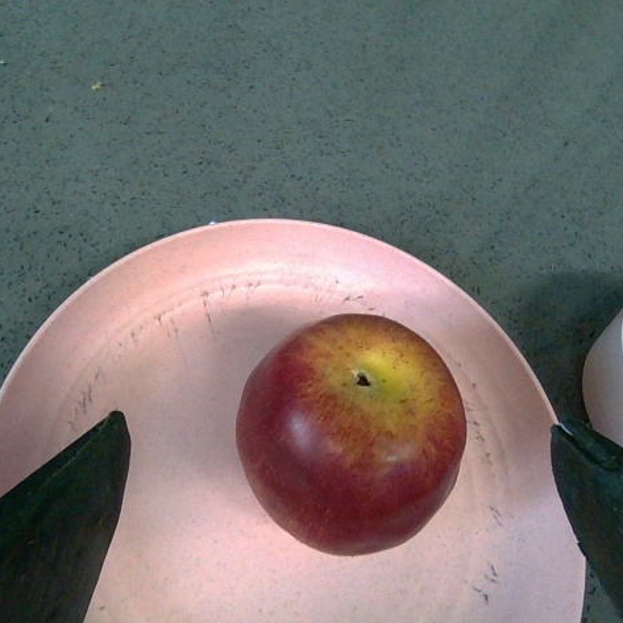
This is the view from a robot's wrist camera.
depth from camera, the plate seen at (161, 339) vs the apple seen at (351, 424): farther
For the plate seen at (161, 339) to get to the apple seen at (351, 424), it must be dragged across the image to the right.
